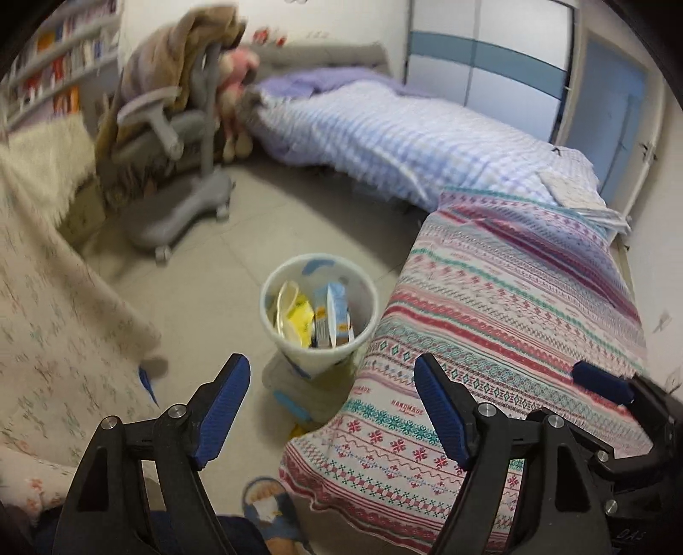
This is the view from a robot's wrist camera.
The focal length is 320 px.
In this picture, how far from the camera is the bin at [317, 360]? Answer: Approx. 38.0 centimeters.
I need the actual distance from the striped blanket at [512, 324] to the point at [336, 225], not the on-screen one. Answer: Approx. 79.7 centimeters.
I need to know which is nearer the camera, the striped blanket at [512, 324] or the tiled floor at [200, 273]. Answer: The striped blanket.
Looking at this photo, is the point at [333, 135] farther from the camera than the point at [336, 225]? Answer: No.
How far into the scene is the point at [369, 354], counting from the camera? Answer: Approx. 36.0 centimeters.
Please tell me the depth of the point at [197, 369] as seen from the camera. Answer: Approx. 62.8 centimeters.
